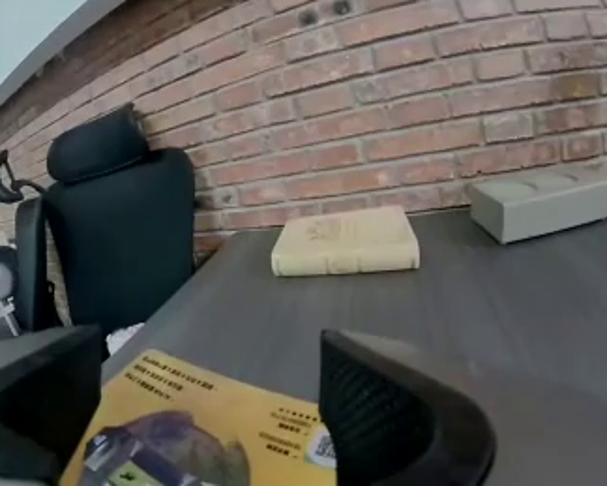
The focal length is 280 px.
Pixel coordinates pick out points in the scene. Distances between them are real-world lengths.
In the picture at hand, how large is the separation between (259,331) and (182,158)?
17.62 inches

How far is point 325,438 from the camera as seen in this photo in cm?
23.0

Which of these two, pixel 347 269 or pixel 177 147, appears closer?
pixel 347 269

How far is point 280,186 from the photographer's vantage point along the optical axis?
0.652m

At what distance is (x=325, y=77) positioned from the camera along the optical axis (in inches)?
21.01

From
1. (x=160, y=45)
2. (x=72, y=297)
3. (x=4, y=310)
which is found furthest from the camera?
(x=4, y=310)

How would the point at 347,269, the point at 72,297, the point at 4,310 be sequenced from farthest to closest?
the point at 4,310 → the point at 72,297 → the point at 347,269

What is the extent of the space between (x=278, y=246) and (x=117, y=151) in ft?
1.578

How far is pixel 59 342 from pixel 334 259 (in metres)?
0.412

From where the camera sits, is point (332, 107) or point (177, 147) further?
point (177, 147)

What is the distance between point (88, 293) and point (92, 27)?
0.819 meters

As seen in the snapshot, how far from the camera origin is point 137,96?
0.600m

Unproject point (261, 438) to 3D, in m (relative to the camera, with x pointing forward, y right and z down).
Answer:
(0.231, -0.026, 0.172)

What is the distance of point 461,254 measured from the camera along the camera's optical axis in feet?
1.485

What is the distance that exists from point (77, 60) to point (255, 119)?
2.103 ft

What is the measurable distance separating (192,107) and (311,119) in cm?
29.5

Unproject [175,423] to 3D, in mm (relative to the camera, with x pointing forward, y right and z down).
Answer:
(241, -111, 183)

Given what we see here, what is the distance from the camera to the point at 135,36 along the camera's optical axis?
1.722 feet

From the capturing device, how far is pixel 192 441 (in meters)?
0.225

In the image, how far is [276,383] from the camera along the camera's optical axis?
11.43 inches

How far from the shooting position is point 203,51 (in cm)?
53.3

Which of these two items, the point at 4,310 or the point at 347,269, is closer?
the point at 347,269

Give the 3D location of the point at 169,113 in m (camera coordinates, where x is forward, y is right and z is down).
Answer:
(0.612, -0.329, -0.331)
